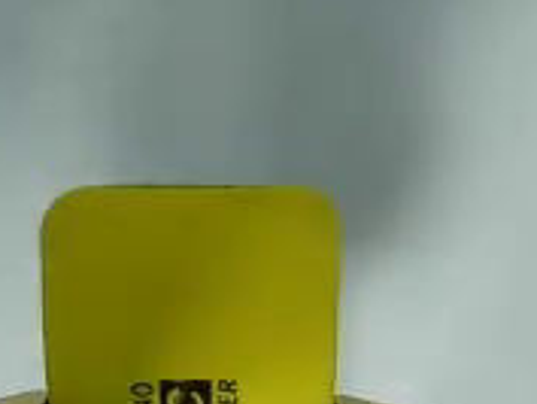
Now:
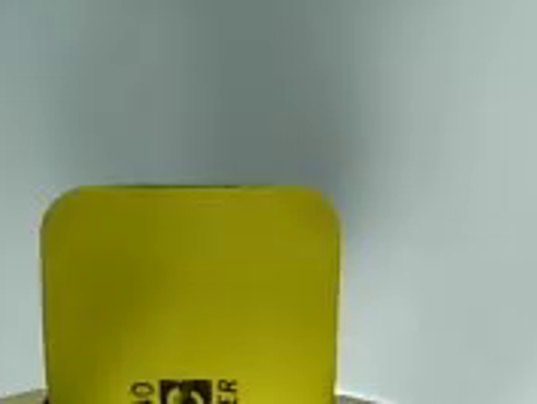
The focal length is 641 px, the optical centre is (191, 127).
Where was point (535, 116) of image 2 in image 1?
[457, 267]
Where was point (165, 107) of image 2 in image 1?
hidden
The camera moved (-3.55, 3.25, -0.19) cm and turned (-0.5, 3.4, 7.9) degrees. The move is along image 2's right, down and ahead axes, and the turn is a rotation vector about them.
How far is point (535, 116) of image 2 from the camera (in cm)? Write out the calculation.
Match in image 1: (457, 267)
Lens distortion: too large to triangulate
Estimated depth ≈ 18.2 cm
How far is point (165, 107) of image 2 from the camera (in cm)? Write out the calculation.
Match in image 1: hidden, so can't triangulate
Estimated depth ≈ 20.4 cm
